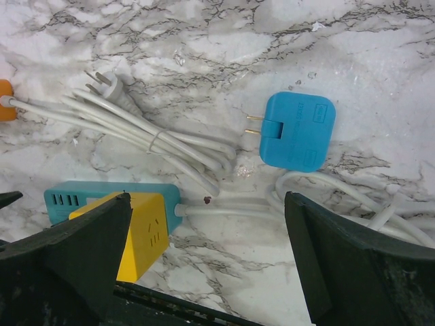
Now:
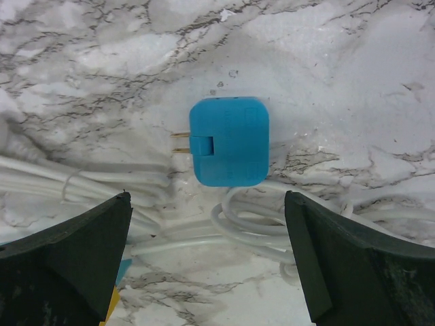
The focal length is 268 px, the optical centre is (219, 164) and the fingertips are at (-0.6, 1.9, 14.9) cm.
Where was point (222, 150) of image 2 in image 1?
[288, 136]
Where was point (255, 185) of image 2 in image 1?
[310, 173]
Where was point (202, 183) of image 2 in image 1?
[264, 162]
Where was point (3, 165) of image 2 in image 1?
[113, 111]
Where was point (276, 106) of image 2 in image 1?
[342, 109]
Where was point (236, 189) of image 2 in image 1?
[292, 173]
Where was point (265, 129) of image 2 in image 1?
[329, 126]
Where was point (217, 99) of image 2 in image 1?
[294, 93]
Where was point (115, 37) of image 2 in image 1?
[222, 30]
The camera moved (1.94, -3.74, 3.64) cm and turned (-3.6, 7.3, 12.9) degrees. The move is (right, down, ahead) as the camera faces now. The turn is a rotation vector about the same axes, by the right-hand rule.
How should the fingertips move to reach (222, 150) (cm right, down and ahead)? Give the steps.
Same point in image 1: (288, 136)
Lens distortion: small
Without the rotation = (288, 136) rotated by (3.6, -7.3, -12.9) degrees = (244, 109)
Shift in y = 109 - 150 = -41 px
Pixels from centre = 109 - 164 = -55 px
Depth = (focal length * move down - pixels from centre * move ahead) / shift = (268 * (-3.74) - (-55) * 3.64) / (-41) = (-1002.32 - (-200.2)) / (-41) = -802.12 / (-41) = 19.6 cm
Right of the camera = (x - centre x) * depth / focal length = (222 - 219) * 19.6 / 268 = 0.2 cm
Down from the camera = (y - centre y) * depth / focal length = (150 - 164) * 19.6 / 268 = -1.0 cm
From the fingertips = (right, down, depth) - fingertips = (0.2, -1.0, 19.6) - (-0.6, 1.9, 14.9) = (0.8, -2.9, 4.7) cm
If I closed now, would that point be between the fingertips? no
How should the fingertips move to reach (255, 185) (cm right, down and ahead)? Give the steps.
Same point in image 1: (310, 173)
Lens distortion: small
Without the rotation = (310, 173) rotated by (3.6, -7.3, -12.9) degrees = (272, 140)
Shift in y = 140 - 185 = -45 px
Pixels from centre = 140 - 164 = -24 px
Depth = (focal length * move down - pixels from centre * move ahead) / shift = (268 * (-3.74) - (-24) * 3.64) / (-45) = (-1002.32 - (-87.36)) / (-45) = -914.96 / (-45) = 20.3 cm
Right of the camera = (x - centre x) * depth / focal length = (255 - 219) * 20.3 / 268 = 2.7 cm
Down from the camera = (y - centre y) * depth / focal length = (185 - 164) * 20.3 / 268 = 1.6 cm
From the fingertips = (right, down, depth) - fingertips = (2.7, 1.6, 20.3) - (-0.6, 1.9, 14.9) = (3.3, -0.3, 5.4) cm
If I closed now, would that point be between the fingertips? no
